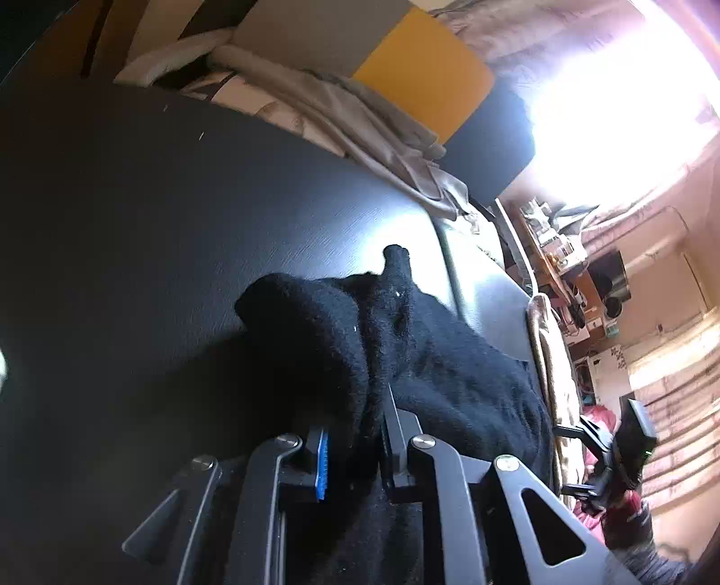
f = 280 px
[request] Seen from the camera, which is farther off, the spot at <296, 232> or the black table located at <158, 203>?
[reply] the spot at <296, 232>
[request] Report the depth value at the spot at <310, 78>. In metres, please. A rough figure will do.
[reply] around 0.49 metres
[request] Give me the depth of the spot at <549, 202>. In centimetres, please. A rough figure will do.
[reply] around 130 centimetres
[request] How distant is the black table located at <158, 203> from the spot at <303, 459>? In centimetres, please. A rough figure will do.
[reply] around 20 centimetres
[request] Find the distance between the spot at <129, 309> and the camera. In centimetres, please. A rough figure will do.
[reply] around 12 centimetres
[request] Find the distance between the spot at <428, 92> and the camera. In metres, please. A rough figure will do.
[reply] around 0.63 metres
